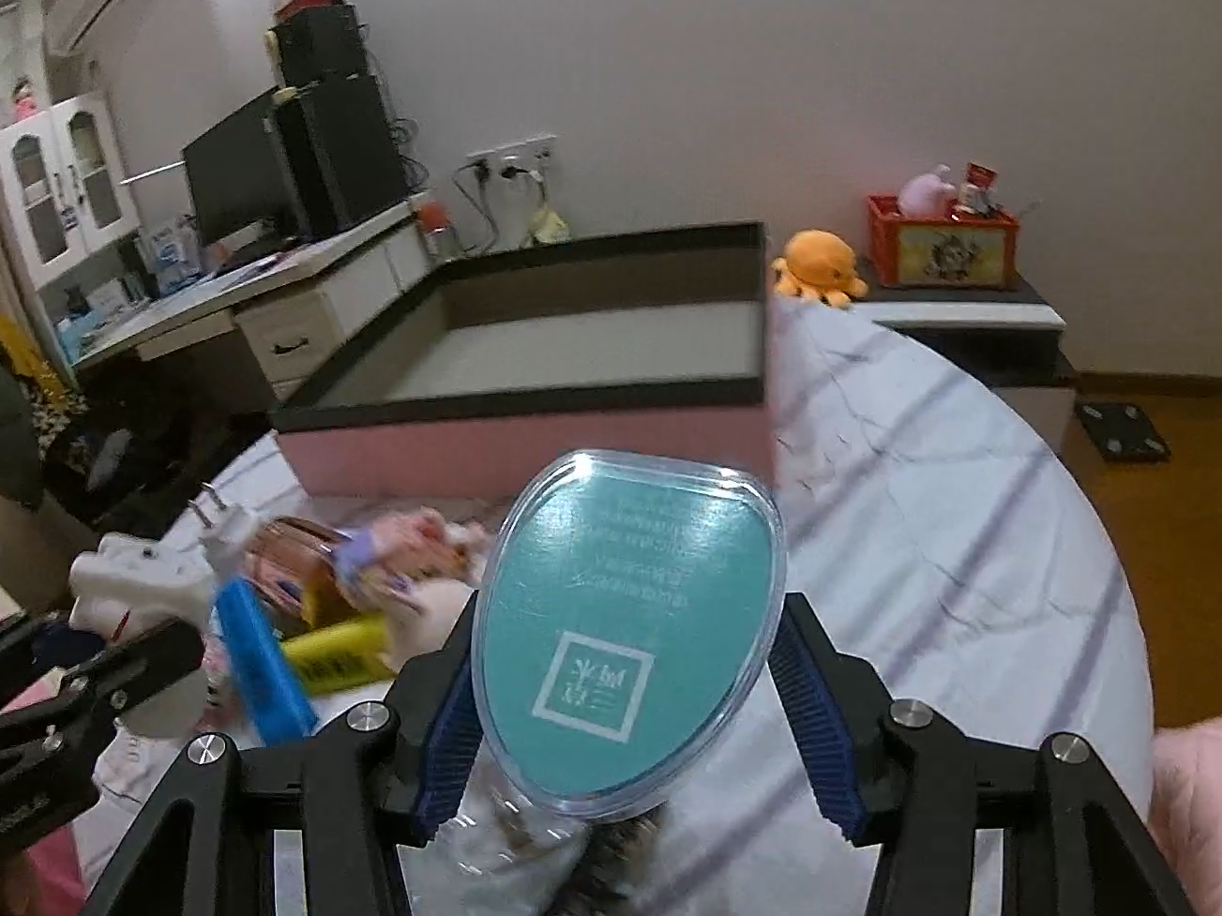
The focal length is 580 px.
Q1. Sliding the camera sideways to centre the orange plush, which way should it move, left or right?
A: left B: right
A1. B

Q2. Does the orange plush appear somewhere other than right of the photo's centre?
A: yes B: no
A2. B

